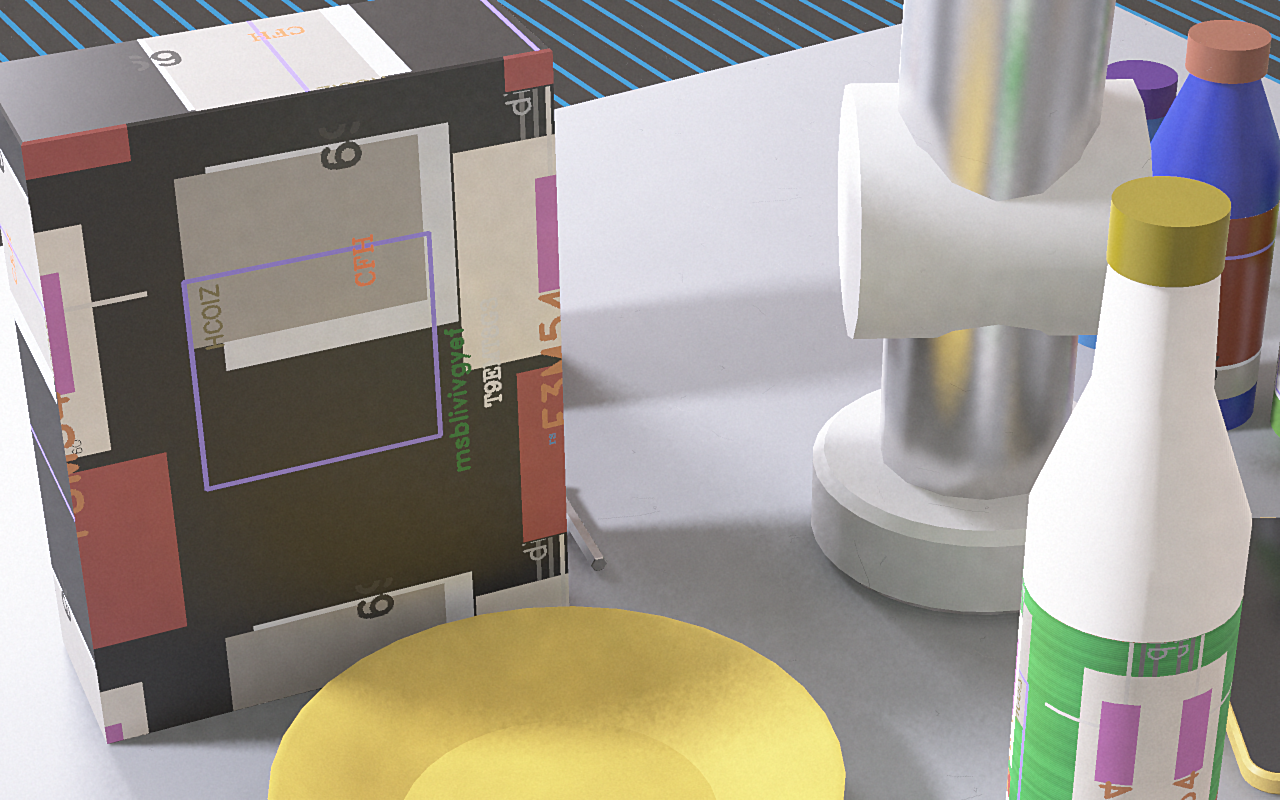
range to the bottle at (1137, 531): 674 millimetres
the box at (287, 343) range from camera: 798 millimetres
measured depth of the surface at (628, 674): 850 millimetres
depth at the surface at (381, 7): 820 millimetres
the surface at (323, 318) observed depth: 799 millimetres
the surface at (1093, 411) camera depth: 678 millimetres
